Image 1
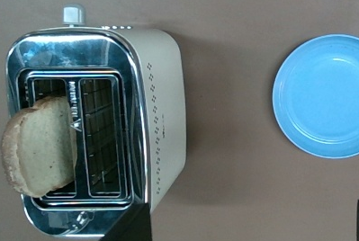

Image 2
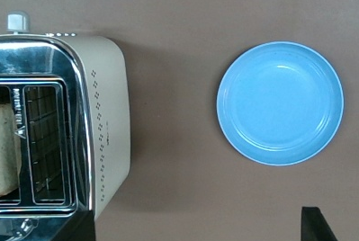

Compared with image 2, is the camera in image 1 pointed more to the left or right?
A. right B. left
B
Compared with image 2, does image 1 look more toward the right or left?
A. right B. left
B
